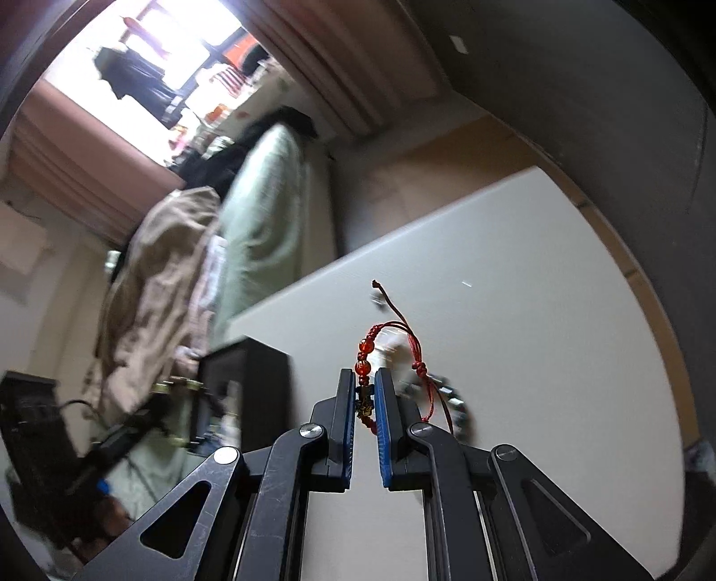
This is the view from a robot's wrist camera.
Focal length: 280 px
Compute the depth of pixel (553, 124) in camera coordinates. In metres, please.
Close to 0.505m.
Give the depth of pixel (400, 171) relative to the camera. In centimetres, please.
Its depth is about 103.3cm.
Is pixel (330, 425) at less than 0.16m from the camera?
yes
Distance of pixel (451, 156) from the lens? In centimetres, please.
The depth is 90.9cm.
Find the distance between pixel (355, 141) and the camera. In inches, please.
Maybe 53.9in.
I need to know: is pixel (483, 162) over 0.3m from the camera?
yes
